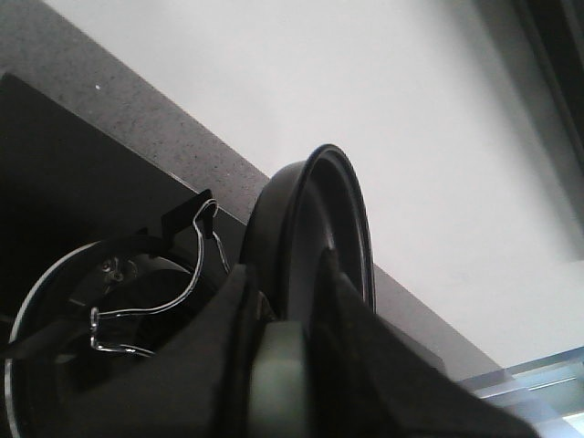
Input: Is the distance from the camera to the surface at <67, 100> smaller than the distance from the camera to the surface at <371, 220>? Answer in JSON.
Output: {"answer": true}
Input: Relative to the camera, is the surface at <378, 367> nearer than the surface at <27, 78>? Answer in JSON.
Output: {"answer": true}
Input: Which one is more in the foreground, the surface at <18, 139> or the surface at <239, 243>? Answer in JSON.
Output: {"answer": "surface at <18, 139>"}
